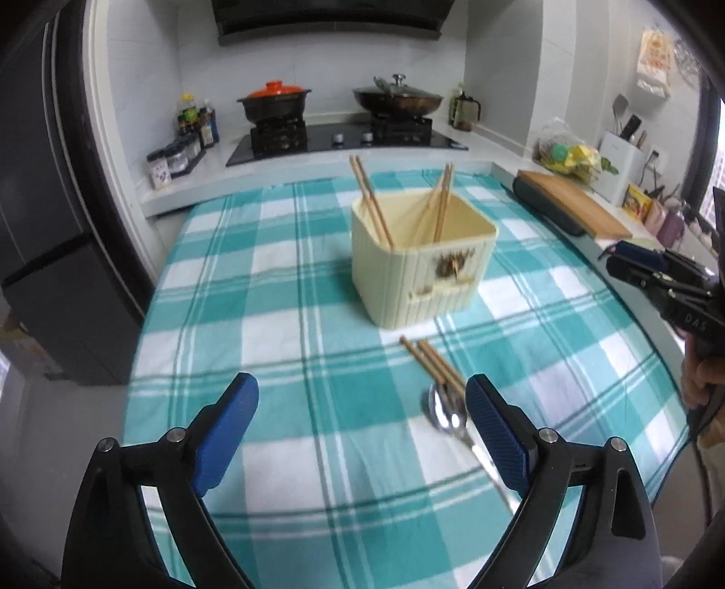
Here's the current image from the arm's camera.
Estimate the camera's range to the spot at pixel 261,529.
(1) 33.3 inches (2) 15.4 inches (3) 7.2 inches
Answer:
3
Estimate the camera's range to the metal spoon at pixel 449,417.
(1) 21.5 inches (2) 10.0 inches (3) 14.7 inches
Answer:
2
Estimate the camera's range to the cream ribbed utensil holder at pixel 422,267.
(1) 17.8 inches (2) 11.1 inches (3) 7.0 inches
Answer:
2
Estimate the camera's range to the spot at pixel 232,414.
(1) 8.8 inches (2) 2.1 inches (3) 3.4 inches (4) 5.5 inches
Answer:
3
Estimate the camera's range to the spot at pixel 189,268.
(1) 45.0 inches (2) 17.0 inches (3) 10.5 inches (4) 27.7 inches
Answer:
2
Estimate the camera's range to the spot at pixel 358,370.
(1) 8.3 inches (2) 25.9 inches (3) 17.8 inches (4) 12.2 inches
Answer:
4
